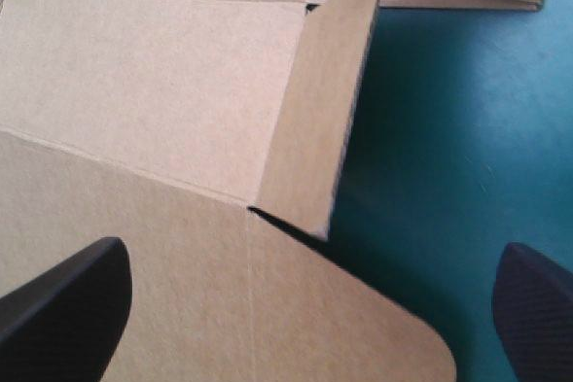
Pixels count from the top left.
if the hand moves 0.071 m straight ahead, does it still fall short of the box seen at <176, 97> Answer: Yes.
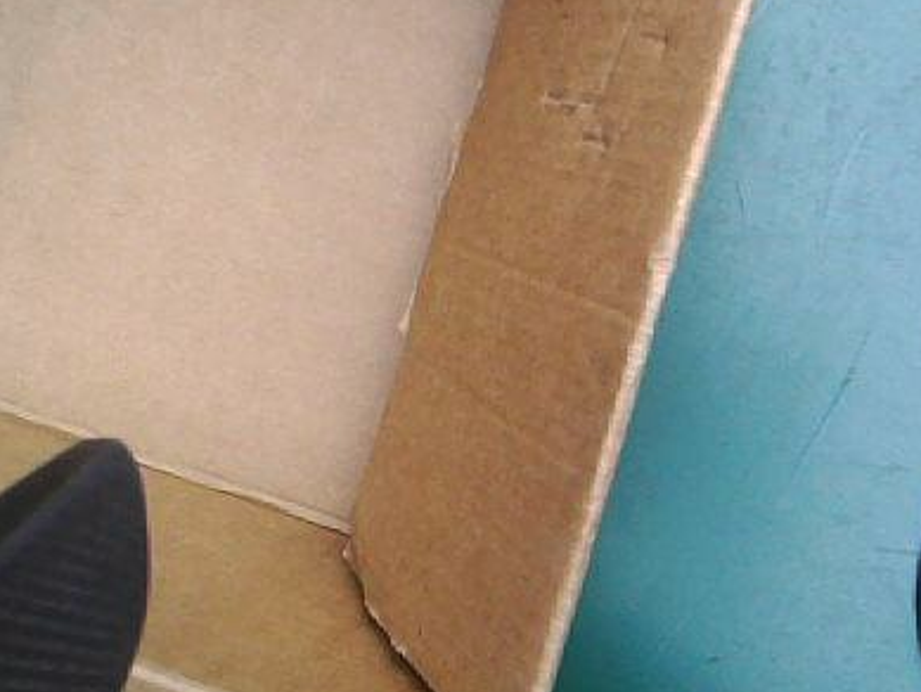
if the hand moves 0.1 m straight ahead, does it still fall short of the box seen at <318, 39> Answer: Yes.
